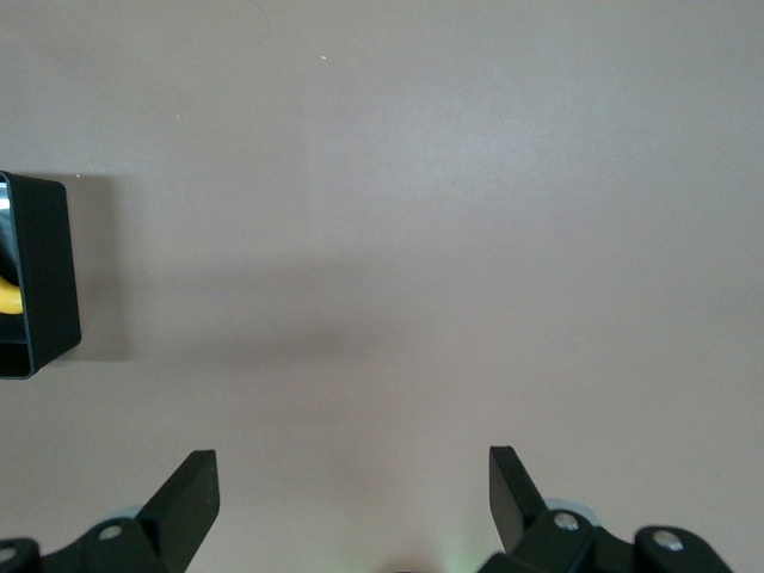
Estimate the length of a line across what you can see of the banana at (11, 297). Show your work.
Actual size ~ 3.9 cm
Endpoints: (11, 284), (11, 314)
Apparent size = 314 - 284 = 30 px
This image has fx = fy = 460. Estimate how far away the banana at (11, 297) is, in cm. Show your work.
Distance from the camera = focal length * actual size / apparent size = 460 * 3.9 / 30 = 59.8 cm
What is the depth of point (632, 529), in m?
0.68
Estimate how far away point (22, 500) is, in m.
0.69
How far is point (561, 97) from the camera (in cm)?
56.7
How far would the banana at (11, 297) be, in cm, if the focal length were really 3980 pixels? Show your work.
Distance from the camera = focal length * actual size / apparent size = 3980 * 3.9 / 30 = 517.4 cm
